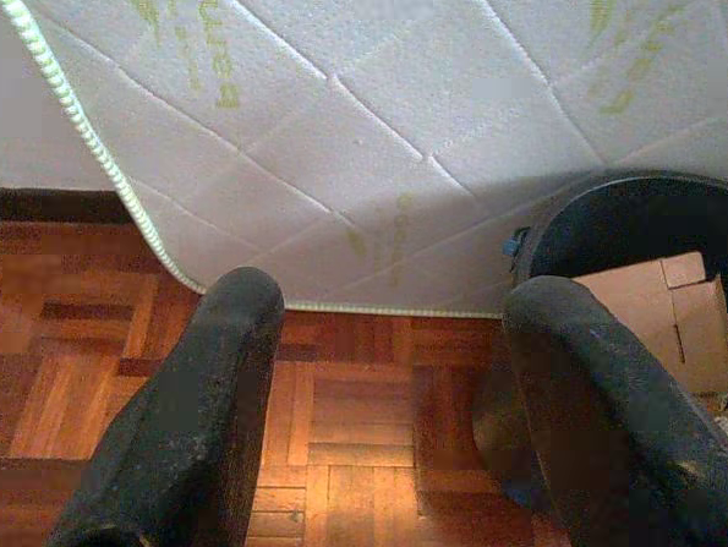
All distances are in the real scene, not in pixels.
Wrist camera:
[request] How much distance lies between the spot at x=461, y=109 and the spot at x=580, y=372, point to point? No need to be exact.
[reply] Approximately 34 cm.
[request] Find the depth of the spot at x=38, y=409. No need to be exact.
[reply] Roughly 61 cm from the viewpoint.
[request] What is the depth value of the spot at x=119, y=348? No need to be exact.
[reply] Roughly 65 cm.
